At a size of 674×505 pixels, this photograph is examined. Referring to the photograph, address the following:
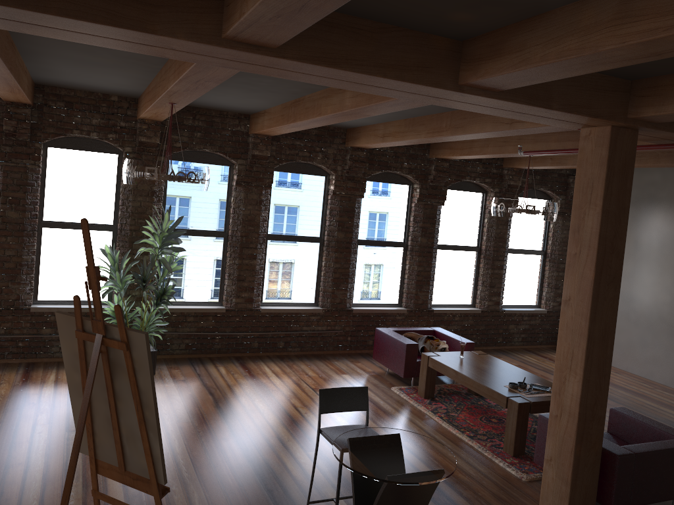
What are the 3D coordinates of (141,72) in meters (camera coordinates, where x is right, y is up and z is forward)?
(-1.87, 1.47, 5.56)

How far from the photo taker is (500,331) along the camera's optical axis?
10.1 m

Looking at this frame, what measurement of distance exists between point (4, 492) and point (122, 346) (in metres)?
2.13

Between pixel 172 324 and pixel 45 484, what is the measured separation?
350 cm

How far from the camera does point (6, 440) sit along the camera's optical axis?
5079 millimetres

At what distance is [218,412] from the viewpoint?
20.1 feet

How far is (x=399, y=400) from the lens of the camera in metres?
7.01

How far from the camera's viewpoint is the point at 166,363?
7.64 m

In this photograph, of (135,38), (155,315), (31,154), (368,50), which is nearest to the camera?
(135,38)

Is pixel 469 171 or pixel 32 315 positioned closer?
pixel 32 315

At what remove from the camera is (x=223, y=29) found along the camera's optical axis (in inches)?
116

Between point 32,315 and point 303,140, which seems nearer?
point 32,315

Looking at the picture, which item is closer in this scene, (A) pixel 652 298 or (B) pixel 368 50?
(B) pixel 368 50

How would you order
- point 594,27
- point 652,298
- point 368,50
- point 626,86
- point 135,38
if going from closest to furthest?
point 594,27
point 135,38
point 368,50
point 626,86
point 652,298

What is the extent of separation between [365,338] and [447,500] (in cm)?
439

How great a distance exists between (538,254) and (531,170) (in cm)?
156

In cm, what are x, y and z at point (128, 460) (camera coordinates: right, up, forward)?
(-122, -138, 343)

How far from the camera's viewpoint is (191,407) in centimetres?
621

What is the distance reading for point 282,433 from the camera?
18.8 feet

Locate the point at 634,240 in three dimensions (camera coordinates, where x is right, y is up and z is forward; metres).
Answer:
(4.81, -0.24, 9.41)

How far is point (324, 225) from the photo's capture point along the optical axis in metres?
8.81

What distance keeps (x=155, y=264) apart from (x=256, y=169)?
1931mm

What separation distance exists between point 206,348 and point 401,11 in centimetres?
612
